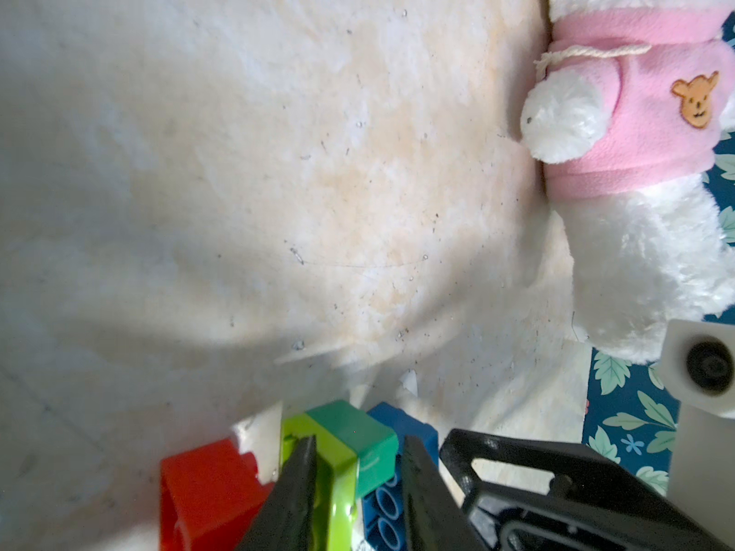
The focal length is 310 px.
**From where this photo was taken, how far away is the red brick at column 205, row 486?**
8 cm

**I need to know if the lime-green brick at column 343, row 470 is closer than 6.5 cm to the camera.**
Nope

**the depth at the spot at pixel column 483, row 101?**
18 cm

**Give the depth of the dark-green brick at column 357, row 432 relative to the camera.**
11 cm

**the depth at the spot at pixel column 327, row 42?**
11 cm

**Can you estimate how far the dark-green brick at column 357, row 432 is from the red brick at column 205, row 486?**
5 cm

